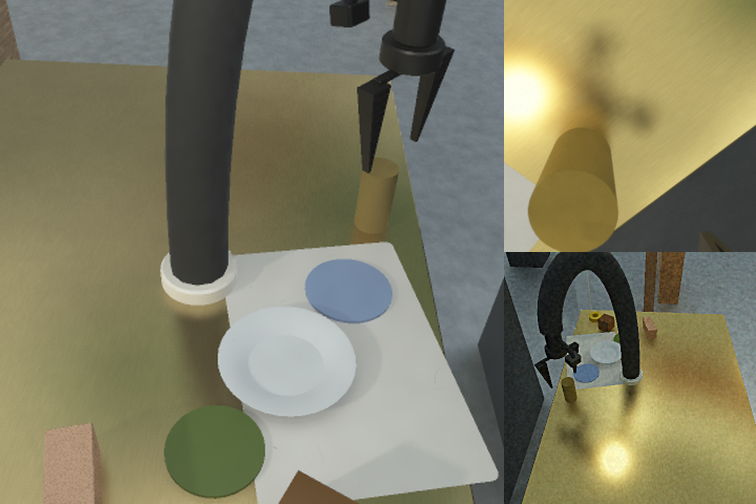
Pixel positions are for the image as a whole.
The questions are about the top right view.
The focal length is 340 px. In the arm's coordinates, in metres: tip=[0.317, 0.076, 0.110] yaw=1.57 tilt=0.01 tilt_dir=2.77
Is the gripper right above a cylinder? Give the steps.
Cylinder: at (575, 194)
Going straight down, the gripper lands at: (595, 220)
Gap right in the picture ≈ -0.010 m
Gap up in the picture ≈ 0.014 m
Picture right, in the arm's axes = (cos(yaw), sin(yaw)) = (cos(1.57), sin(1.57)) = (0.001, 1.000)
Picture up, in the arm's axes = (-sin(yaw), cos(yaw)) = (-1.000, 0.001)
Move = gap right × picture right + gap up × picture up = -0.010 × (0.001, 1.000) + 0.014 × (-1.000, 0.001) = (-0.014, -0.010) m
New position = tip + move = (0.317, 0.076) + (-0.014, -0.010) = (0.303, 0.066) m
Distance to move = √((-0.014)² + (-0.010)²) = 0.017 m
Lined up (within 0.02 m)? 0.017 < 0.02, so yes
